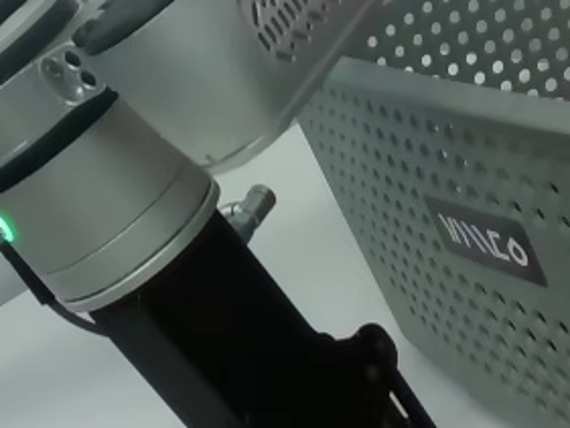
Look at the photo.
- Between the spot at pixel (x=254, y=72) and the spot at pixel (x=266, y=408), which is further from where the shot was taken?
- Between the spot at pixel (x=266, y=408) and the spot at pixel (x=254, y=72), the greater distance from the camera belongs to the spot at pixel (x=266, y=408).
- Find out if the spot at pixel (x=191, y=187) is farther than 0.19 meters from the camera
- Yes.
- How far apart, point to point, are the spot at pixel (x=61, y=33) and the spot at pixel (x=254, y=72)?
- As the crow flies, the spot at pixel (x=61, y=33) to the spot at pixel (x=254, y=72) is 0.065 meters.
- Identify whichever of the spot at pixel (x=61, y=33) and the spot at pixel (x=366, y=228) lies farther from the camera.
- Comparing the spot at pixel (x=61, y=33) with the spot at pixel (x=366, y=228), the object at greater depth is the spot at pixel (x=366, y=228).
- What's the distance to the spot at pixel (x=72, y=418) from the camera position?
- Relative to the camera, the spot at pixel (x=72, y=418) sits at a depth of 0.595 meters.
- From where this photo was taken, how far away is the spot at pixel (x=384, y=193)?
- Seen from the camera, the spot at pixel (x=384, y=193) lies at a depth of 0.427 meters.
